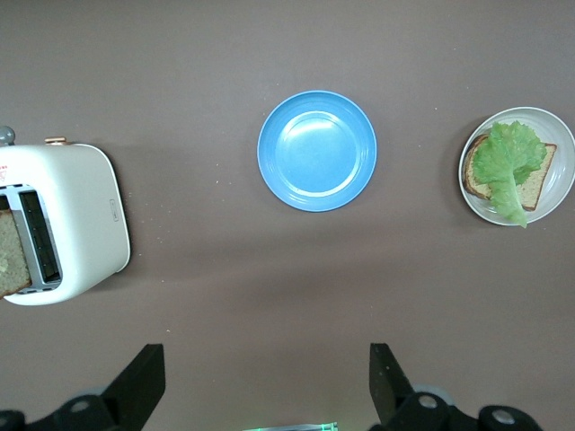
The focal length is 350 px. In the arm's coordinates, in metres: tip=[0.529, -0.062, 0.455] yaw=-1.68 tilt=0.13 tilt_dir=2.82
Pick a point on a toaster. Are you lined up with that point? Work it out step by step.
Toaster: pixel (58, 186)
Going straight down, the gripper lands at: (291, 199)
Error right in the picture: about -0.306 m
Error up in the picture: about 0.047 m
Picture right, in the arm's axes = (cos(yaw), sin(yaw)) = (cos(-1.68), sin(-1.68)) = (-0.109, -0.994)
Picture up, in the arm's axes = (-sin(yaw), cos(yaw)) = (0.994, -0.109)
Move = error right * picture right + error up * picture up = -0.306 * (-0.109, -0.994) + 0.047 * (0.994, -0.109) = (0.080, 0.299) m
Goal = tip + move = (0.529, -0.062) + (0.080, 0.299) = (0.609, 0.237) m
Length of the move = sqrt(0.080^2 + 0.299^2) = 0.310 m
Lined up (within 0.02 m)? 0.310 >= 0.02, so no
